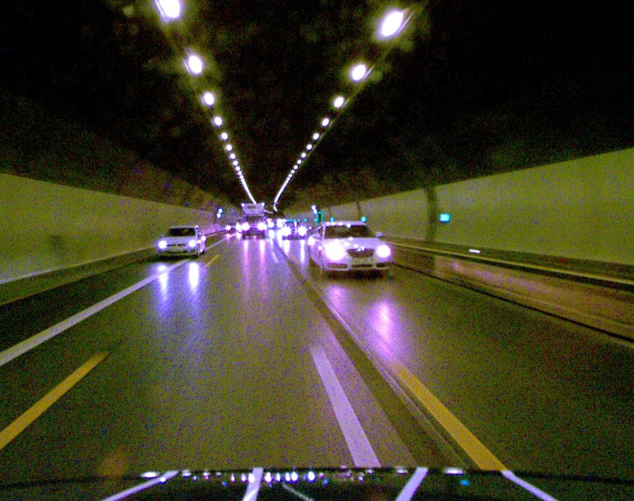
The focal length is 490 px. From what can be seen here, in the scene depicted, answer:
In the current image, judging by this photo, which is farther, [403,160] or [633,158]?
[403,160]

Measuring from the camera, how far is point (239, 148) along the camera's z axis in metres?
39.7

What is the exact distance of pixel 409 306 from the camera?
9245mm

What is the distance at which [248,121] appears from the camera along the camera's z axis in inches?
1184

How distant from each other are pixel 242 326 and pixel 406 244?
21081 millimetres

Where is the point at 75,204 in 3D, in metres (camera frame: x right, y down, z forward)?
(-9.35, -1.73, 17.53)

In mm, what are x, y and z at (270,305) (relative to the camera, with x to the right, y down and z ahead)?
(-986, 1078, 9505)

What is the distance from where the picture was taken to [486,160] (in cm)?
2035

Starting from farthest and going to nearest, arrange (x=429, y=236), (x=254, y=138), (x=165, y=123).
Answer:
(x=254, y=138) → (x=429, y=236) → (x=165, y=123)

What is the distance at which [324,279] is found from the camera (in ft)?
43.0

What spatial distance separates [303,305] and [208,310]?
179 centimetres

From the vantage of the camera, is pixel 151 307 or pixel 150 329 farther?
pixel 151 307

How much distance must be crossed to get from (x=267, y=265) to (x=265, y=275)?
2619 mm

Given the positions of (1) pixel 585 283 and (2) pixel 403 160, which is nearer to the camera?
(1) pixel 585 283

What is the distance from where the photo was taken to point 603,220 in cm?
1468

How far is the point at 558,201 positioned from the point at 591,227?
1821 mm

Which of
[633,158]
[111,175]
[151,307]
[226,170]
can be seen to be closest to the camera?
[151,307]

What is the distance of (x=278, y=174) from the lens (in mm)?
69733

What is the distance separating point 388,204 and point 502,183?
1743 centimetres

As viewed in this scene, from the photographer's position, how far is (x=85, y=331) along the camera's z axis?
7.39 metres

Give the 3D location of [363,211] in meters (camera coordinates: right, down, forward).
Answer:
(4.02, -3.71, 46.57)

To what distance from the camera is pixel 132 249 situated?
2521cm

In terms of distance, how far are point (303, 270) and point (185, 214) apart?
31.4 m
